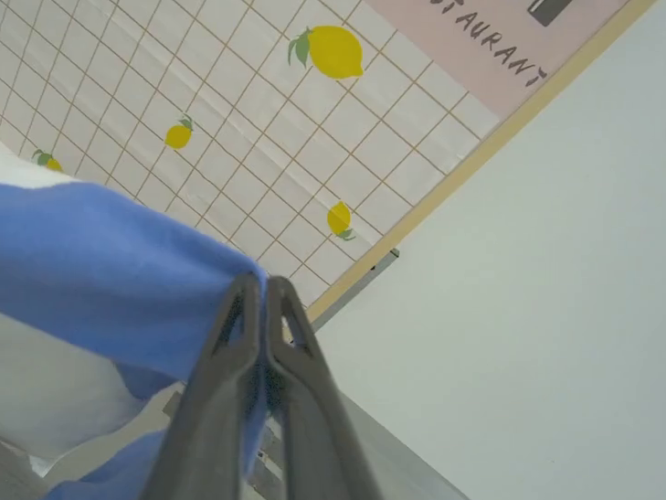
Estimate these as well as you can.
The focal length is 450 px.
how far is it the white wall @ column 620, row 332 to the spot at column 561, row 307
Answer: My estimate is 94 mm.
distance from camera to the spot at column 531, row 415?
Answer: The camera is 862 mm from the spot at column 531, row 415.
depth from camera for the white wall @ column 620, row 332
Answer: Its depth is about 777 mm.
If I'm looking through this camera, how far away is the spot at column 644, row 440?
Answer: It's roughly 845 mm from the lens.
